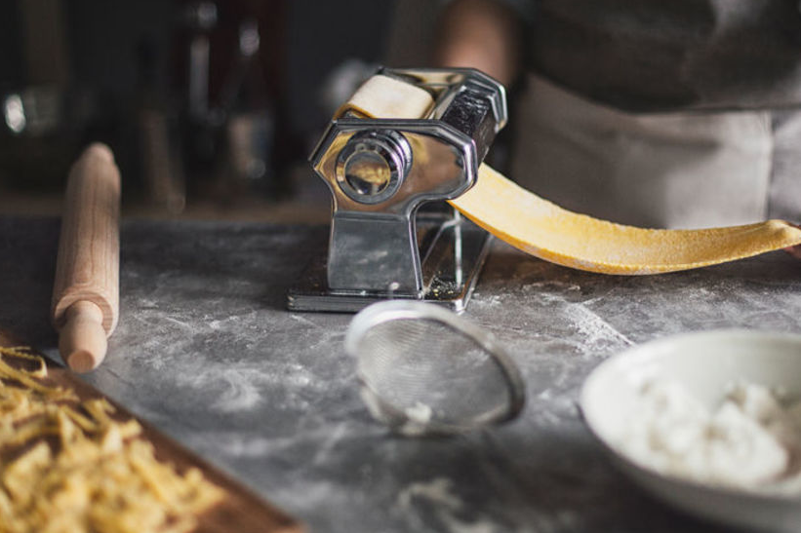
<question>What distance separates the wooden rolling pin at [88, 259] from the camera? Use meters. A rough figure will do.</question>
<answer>1.42 meters</answer>
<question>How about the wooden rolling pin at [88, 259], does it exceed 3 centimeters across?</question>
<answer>yep</answer>
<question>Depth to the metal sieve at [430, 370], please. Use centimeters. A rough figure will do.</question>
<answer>129 centimeters</answer>
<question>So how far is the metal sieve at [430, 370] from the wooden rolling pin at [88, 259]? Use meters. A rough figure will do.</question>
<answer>0.35 meters</answer>
